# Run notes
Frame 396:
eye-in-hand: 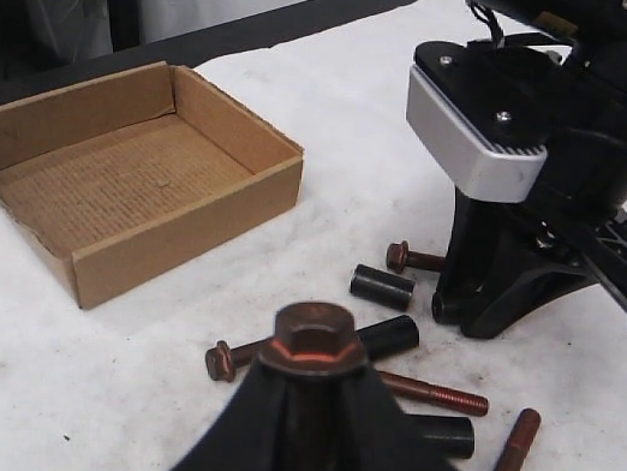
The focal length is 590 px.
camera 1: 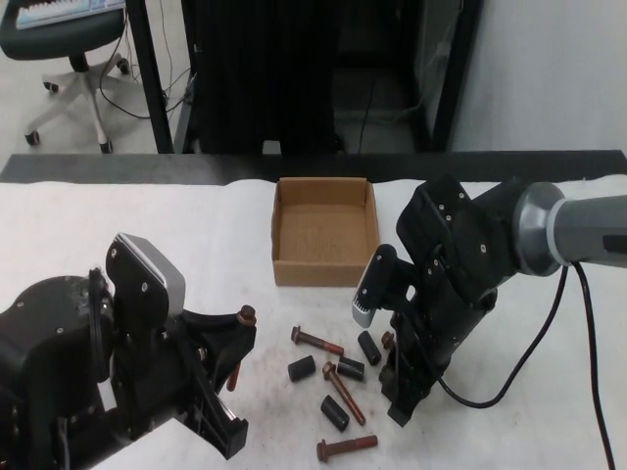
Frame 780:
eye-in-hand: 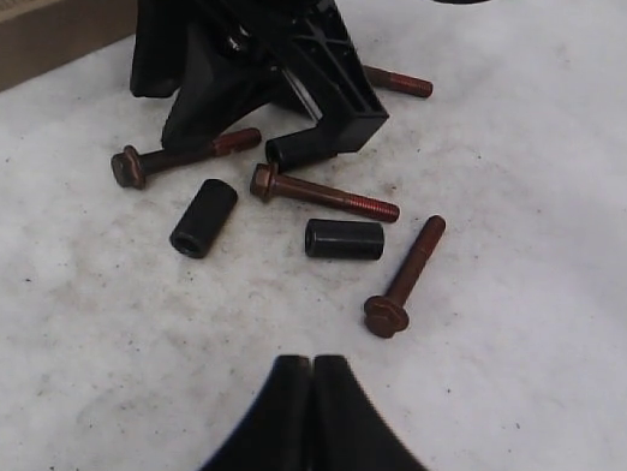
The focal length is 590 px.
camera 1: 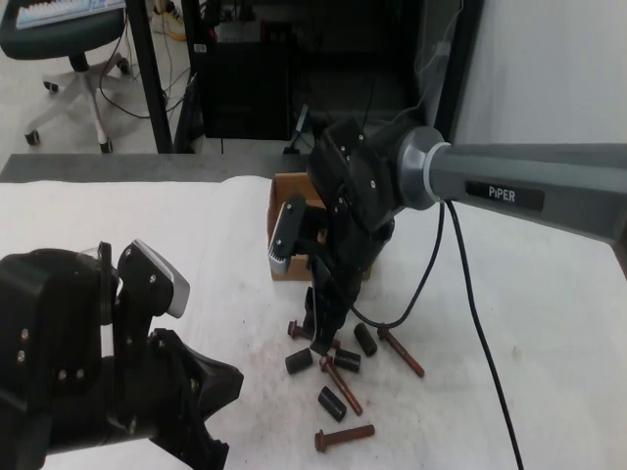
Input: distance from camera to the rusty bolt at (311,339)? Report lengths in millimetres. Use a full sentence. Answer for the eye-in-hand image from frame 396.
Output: The rusty bolt at (311,339) has a depth from the camera of 105 mm.
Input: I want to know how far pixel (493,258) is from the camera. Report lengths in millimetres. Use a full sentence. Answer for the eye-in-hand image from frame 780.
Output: In camera coordinates, pixel (493,258) has a depth of 299 mm.
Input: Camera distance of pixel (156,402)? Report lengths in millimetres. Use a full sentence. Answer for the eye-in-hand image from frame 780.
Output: Pixel (156,402) appears at a camera distance of 225 mm.
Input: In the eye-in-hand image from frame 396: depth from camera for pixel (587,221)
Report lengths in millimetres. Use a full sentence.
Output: Relative to the camera, pixel (587,221) sits at a depth of 258 mm.
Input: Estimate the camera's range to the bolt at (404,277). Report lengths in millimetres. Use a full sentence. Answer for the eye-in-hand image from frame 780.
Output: The distance between the lens and the bolt at (404,277) is 270 mm.
